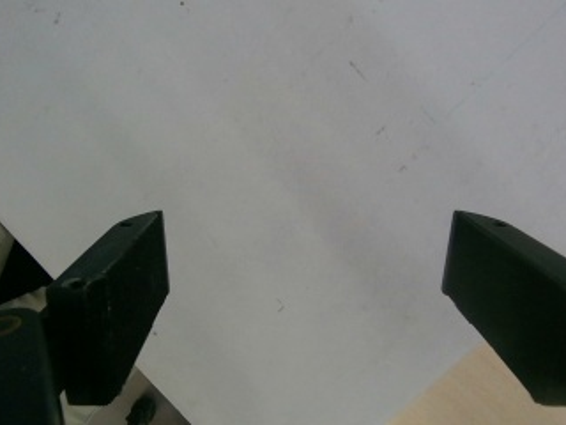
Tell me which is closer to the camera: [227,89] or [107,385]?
[107,385]

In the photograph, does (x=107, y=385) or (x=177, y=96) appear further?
(x=177, y=96)

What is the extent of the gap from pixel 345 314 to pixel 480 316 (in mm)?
163

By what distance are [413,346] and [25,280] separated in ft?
1.502

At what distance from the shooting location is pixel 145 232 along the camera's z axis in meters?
0.089

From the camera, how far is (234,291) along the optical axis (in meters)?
0.250

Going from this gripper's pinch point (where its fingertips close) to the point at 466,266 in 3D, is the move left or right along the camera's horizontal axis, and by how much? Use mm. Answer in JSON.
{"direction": "right", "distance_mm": 40}

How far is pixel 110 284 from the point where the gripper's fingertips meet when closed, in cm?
5.6

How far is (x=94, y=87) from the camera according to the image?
0.801ft

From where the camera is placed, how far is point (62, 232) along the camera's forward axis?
25.0 cm

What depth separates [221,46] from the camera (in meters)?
0.241

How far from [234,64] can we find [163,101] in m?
0.051

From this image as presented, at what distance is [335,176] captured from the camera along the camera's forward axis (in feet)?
0.799

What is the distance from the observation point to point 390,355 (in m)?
0.249

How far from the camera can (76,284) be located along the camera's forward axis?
6.7cm

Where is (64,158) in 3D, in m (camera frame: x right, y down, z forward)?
(-0.144, -0.036, 0.248)

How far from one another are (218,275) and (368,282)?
3.81 inches

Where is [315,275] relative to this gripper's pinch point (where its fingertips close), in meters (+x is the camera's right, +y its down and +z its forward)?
(0.016, 0.034, 0.135)

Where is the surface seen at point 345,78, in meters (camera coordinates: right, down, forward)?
(0.039, -0.083, 0.240)

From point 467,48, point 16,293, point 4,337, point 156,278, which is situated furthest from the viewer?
point 16,293

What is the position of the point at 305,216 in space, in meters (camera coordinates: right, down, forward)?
(0.014, 0.003, 0.246)

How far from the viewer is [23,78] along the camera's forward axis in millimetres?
245

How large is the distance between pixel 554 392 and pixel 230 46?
23.3cm

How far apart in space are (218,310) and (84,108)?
15.8 centimetres

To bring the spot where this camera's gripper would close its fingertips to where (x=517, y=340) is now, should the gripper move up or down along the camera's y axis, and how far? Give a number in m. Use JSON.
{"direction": "down", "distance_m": 0.020}

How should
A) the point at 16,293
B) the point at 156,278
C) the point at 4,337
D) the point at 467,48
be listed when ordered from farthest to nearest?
the point at 16,293 → the point at 467,48 → the point at 156,278 → the point at 4,337

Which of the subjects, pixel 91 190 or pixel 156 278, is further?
pixel 91 190
